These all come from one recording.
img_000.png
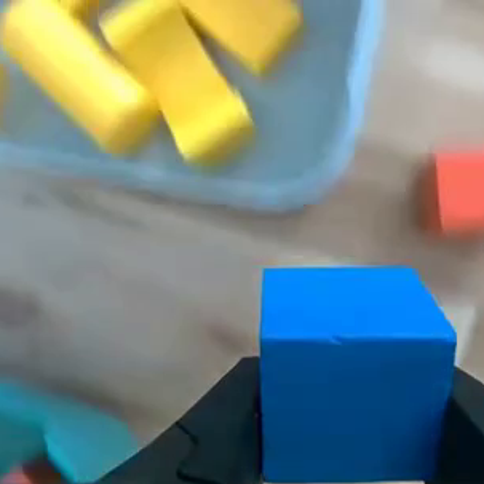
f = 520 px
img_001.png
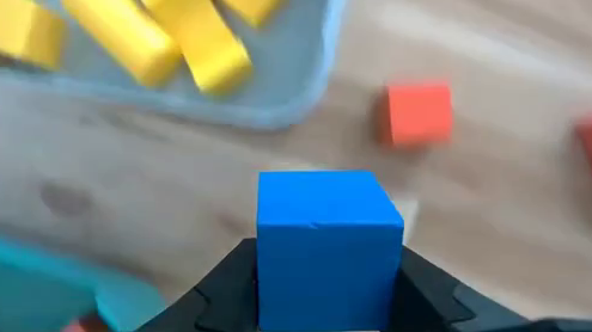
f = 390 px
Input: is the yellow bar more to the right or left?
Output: left
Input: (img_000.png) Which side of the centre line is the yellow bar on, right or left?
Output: left
